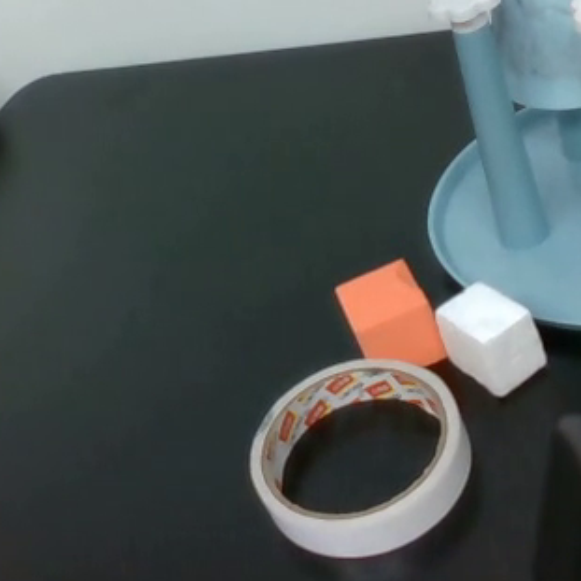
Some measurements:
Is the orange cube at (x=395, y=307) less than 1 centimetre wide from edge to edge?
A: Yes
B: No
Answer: B
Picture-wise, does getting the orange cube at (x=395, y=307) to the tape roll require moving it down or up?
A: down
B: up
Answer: A
